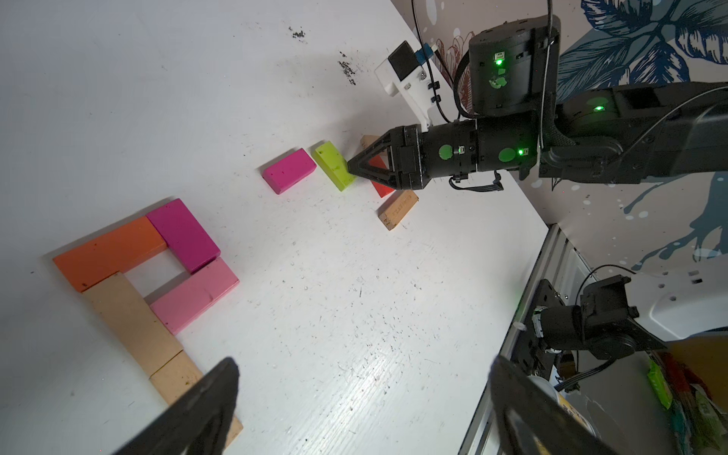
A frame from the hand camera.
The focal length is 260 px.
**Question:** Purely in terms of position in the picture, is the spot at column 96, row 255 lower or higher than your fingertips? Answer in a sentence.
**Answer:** In the picture, the spot at column 96, row 255 appears higher than the fingertips.

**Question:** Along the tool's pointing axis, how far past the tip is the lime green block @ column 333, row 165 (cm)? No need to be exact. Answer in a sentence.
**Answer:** Along the tool axis, the lime green block @ column 333, row 165 sits beyond the tool tip by 27 centimeters.

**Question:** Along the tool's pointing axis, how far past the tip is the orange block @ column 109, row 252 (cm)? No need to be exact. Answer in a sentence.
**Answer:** Along the tool axis, the orange block @ column 109, row 252 sits beyond the tool tip by 10 centimeters.

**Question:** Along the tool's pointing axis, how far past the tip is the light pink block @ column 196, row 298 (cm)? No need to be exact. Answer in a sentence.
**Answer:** Along the tool axis, the light pink block @ column 196, row 298 sits beyond the tool tip by 10 centimeters.

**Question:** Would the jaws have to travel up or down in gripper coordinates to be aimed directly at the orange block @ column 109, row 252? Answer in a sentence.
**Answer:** To aim directly at the orange block @ column 109, row 252, the end effector must shift, in its own frame, down.

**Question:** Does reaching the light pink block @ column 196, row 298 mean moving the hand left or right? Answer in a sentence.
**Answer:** To bring the tool in line with the light pink block @ column 196, row 298, nudge it left.

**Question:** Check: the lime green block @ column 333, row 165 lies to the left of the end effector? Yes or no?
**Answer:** Yes

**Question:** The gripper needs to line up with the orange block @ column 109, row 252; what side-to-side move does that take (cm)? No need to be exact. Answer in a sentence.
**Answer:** For the fingers to line up with the orange block @ column 109, row 252, the hand should shift 20 centimeters to the left.

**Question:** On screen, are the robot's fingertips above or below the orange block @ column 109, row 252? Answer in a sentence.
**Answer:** The robot's fingertips appear below the orange block @ column 109, row 252 in the image.

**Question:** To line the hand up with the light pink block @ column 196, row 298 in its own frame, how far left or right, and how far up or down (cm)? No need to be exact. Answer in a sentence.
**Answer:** The in-plane displacement from the gripper axis to the light pink block @ column 196, row 298 amounts to 14 centimeters to the left and 6 centimeters down.

